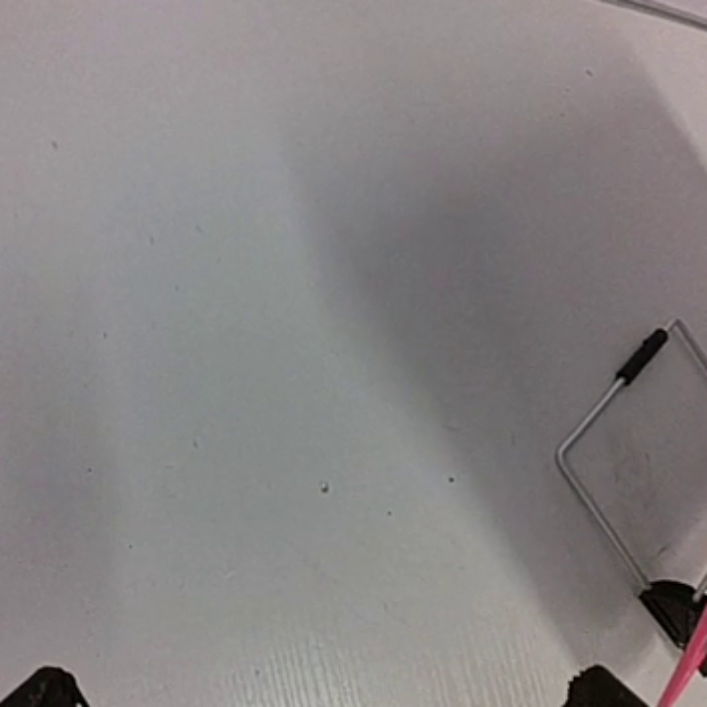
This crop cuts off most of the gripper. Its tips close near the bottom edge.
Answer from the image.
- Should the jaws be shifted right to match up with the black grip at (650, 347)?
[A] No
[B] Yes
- B
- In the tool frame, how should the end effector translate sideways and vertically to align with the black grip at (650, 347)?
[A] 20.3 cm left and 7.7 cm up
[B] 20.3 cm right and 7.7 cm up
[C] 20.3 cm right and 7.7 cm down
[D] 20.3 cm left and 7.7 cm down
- C
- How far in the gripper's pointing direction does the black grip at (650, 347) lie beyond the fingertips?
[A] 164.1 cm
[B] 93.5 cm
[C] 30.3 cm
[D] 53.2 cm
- C
